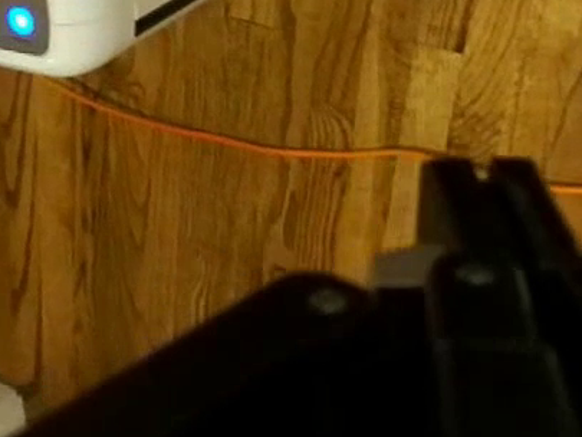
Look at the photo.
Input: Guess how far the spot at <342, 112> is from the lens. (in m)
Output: 1.246 metres
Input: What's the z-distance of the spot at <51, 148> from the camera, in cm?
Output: 146.6 centimetres
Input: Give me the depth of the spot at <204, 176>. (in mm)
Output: 1373 millimetres
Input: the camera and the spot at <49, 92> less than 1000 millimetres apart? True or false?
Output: False
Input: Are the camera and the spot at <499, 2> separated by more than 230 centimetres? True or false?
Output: False
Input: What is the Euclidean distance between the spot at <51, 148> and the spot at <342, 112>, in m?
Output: 0.453 metres
